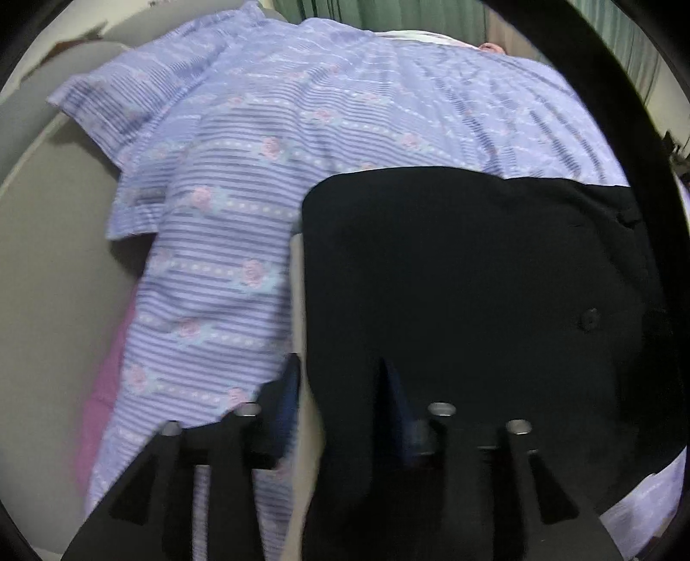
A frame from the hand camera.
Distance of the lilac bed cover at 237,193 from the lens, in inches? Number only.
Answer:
7.3
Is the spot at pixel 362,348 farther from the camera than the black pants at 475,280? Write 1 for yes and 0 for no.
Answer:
0
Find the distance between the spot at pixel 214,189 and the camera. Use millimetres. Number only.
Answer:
183
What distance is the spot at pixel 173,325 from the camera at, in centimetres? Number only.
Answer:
17.2
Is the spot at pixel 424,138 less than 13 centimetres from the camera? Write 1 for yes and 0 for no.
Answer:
0
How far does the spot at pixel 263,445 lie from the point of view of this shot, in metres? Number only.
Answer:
0.066
